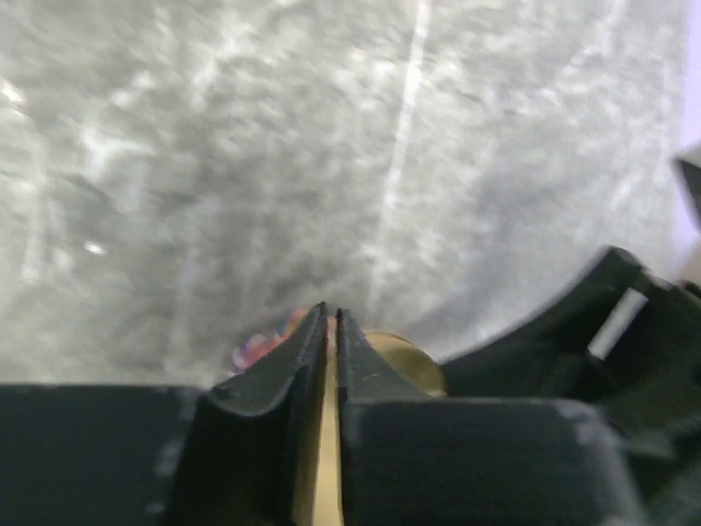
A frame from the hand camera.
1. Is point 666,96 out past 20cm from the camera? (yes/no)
yes
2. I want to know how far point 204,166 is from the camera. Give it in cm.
17.8cm
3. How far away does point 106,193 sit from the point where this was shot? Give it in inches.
6.2in
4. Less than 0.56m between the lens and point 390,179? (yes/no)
yes
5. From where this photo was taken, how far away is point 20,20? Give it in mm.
137mm
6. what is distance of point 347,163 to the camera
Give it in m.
0.220m
